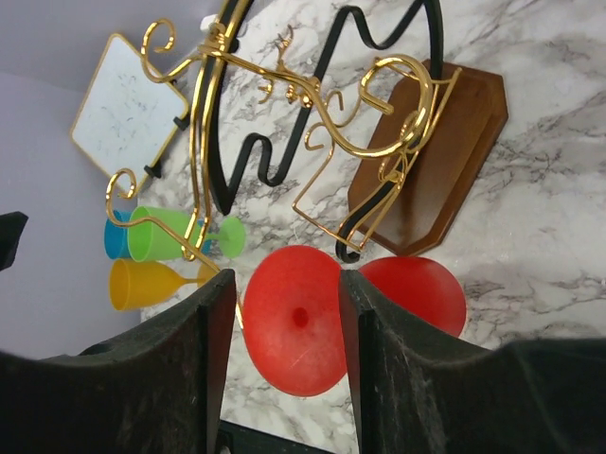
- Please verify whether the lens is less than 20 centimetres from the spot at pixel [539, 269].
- No
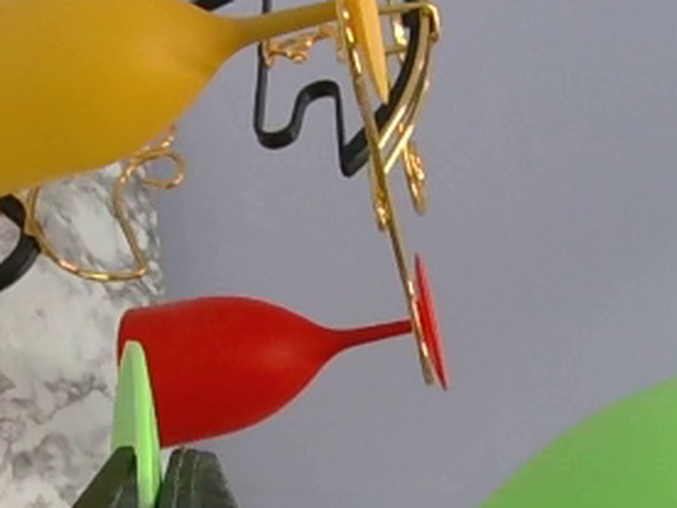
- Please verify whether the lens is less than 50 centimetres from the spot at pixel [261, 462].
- No
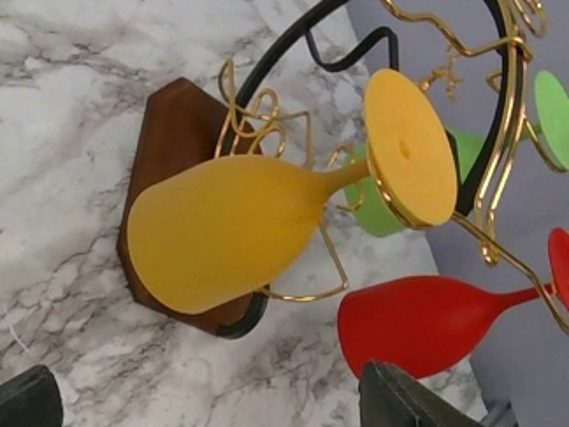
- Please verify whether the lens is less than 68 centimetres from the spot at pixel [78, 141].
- Yes
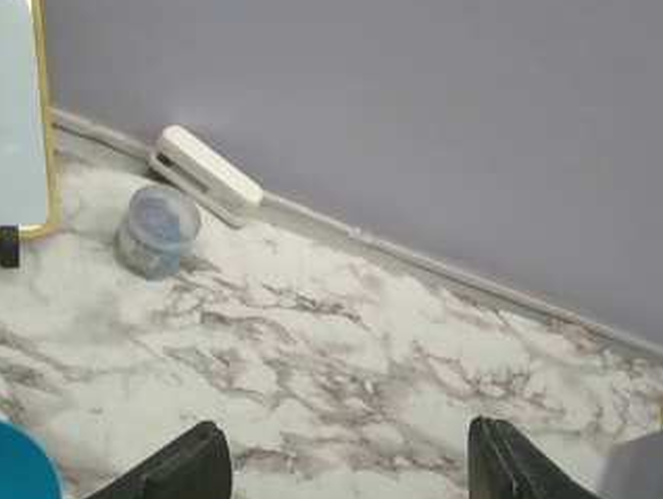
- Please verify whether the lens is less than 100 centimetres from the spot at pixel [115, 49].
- Yes
